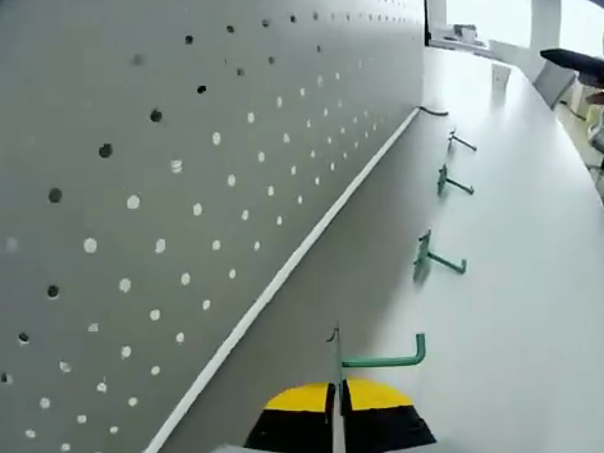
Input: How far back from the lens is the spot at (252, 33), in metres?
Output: Roughly 0.12 metres.
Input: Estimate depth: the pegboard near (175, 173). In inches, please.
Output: 4 inches, roughly.
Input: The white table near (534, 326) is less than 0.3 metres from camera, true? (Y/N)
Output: Y
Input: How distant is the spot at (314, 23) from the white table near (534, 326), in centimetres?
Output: Straight line: 28 centimetres.
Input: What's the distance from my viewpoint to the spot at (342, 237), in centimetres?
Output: Somewhere near 24 centimetres.
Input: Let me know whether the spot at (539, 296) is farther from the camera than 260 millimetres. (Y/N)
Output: N
